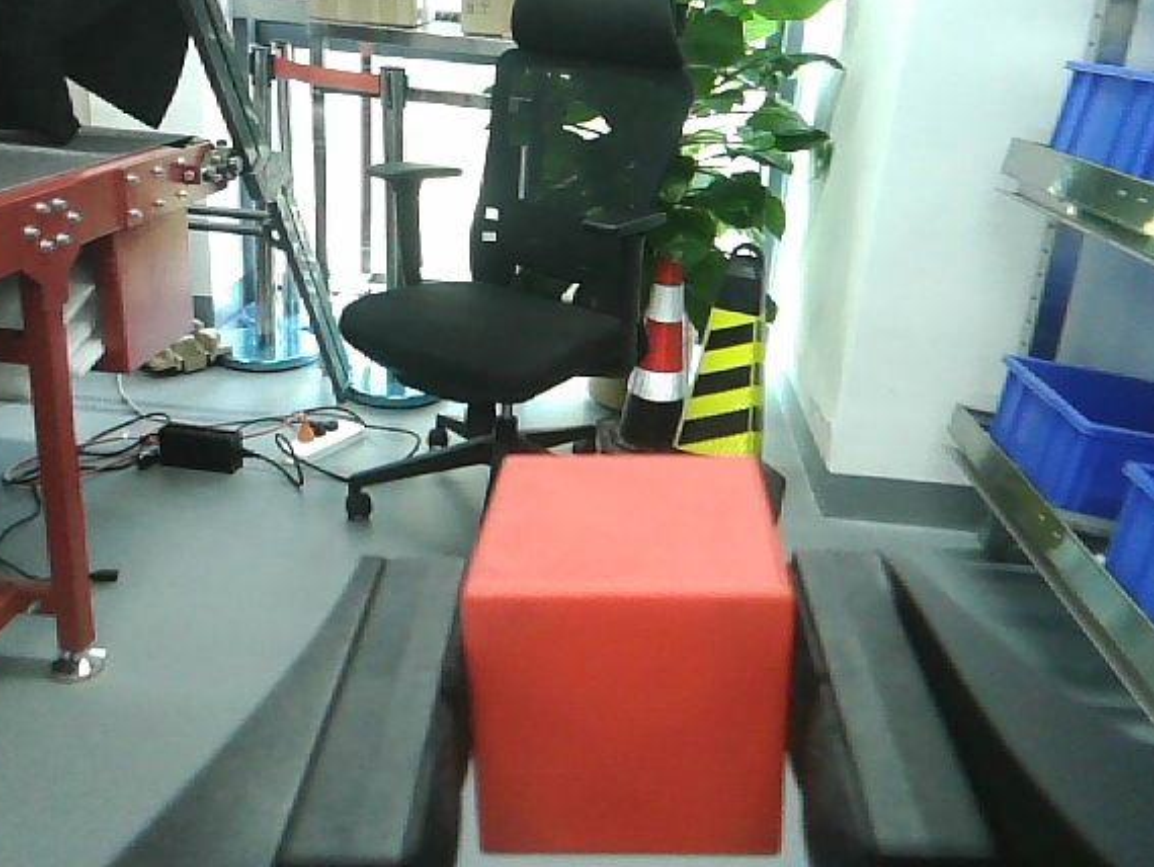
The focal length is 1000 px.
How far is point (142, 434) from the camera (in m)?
2.424
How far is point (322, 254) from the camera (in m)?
2.724
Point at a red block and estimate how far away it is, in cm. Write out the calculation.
Position in the image: (628, 655)
Opposite edges: (464, 653), (792, 653)
Apparent size = 792 - 464 = 328 px
Real size ≈ 3.0 cm
Depth = focal length · real size / apparent size = 1000 · 3.0 / 328 = 9.1 cm
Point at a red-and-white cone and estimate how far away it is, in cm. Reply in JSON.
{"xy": [663, 351], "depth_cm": 249.9}
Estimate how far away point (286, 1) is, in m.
2.823
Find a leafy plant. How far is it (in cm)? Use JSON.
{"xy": [719, 17], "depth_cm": 224.1}
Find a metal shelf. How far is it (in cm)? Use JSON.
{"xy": [1104, 199], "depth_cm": 155.2}
